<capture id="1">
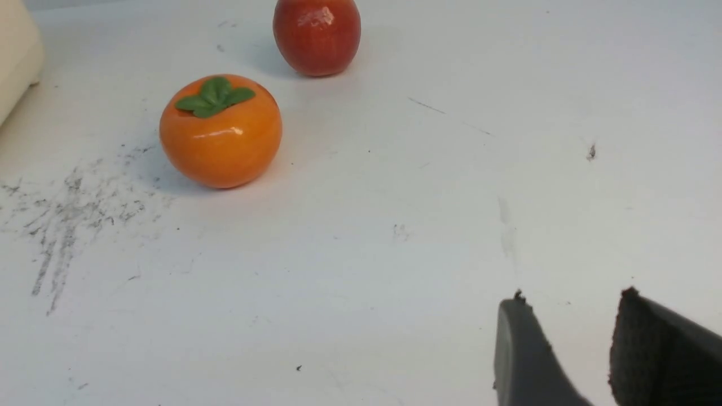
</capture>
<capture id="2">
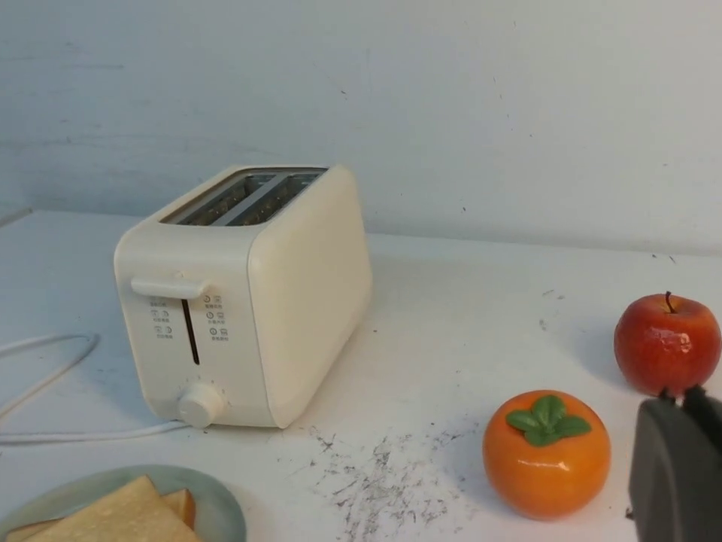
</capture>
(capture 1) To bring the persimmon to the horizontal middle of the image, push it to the right.
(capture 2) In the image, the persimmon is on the right.
